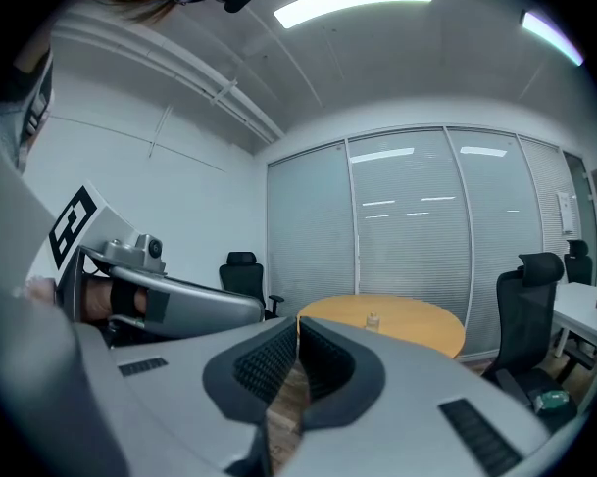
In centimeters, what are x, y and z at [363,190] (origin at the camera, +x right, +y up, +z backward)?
(62.9, 47.0, -134.7)

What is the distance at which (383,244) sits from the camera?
124.2cm

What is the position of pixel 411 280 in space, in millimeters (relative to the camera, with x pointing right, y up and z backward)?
(1000, -367, -1102)

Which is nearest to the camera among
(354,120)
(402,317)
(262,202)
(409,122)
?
(402,317)

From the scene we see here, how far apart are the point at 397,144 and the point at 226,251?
216.2cm

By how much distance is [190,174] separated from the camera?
1302 millimetres

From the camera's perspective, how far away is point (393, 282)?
1177 mm

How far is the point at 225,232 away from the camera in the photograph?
1.636m

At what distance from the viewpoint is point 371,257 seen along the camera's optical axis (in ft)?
4.242

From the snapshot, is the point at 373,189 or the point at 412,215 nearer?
the point at 412,215

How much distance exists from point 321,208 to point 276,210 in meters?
0.571

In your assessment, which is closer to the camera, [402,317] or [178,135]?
[402,317]

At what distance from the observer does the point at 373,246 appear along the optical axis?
1.288 meters

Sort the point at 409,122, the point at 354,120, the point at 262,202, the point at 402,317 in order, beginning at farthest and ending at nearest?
the point at 262,202, the point at 354,120, the point at 409,122, the point at 402,317

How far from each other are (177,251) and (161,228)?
0.262 m

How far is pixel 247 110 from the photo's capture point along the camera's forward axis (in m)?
1.437

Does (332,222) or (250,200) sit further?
(250,200)

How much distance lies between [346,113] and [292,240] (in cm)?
166.2

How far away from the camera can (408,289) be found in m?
1.107

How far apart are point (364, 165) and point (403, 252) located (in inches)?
36.22

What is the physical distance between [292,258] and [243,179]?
1.252 m

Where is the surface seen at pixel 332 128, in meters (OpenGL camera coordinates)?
(0.400, 1.285, -1.493)

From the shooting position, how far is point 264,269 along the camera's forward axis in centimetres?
182.2
